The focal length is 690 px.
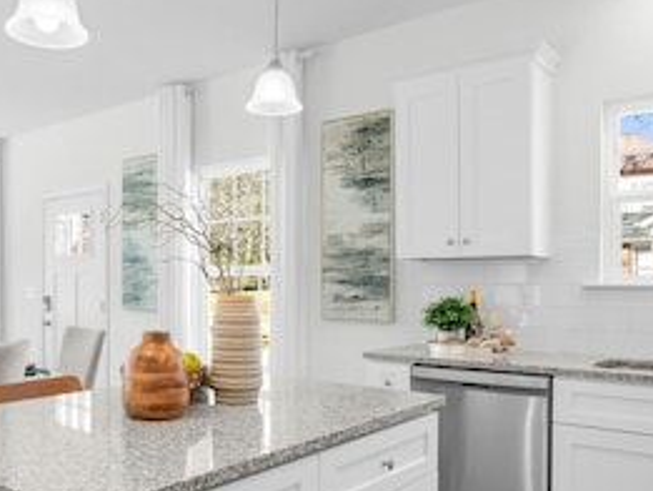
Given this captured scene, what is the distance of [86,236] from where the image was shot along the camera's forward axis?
232 inches

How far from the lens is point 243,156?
490cm

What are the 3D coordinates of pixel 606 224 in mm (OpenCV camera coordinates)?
(1253, -86, 3584)

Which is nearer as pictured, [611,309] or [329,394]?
[329,394]

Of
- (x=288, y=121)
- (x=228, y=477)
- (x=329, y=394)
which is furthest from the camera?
(x=288, y=121)

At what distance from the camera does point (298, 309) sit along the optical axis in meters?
4.37

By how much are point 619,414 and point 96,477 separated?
2.29 metres

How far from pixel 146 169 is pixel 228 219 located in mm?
980

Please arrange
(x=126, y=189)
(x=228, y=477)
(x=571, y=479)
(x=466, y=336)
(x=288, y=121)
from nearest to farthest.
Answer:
(x=228, y=477) < (x=571, y=479) < (x=466, y=336) < (x=288, y=121) < (x=126, y=189)

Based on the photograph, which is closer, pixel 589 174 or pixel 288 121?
pixel 589 174

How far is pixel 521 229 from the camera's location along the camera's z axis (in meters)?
3.49

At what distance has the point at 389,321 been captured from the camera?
13.4ft

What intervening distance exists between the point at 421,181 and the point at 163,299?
87.7 inches

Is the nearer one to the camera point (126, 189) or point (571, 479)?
point (571, 479)

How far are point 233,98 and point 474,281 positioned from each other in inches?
86.9

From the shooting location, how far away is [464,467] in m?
3.19

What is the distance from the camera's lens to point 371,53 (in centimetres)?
428

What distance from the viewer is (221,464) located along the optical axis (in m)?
1.32

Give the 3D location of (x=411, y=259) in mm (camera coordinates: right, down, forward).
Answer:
(419, 84, 3917)

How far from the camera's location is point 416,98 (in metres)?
3.73

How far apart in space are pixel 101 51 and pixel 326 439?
3.60m

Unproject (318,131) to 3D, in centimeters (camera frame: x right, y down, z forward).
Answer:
(-9, -70, 444)

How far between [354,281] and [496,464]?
56.1 inches
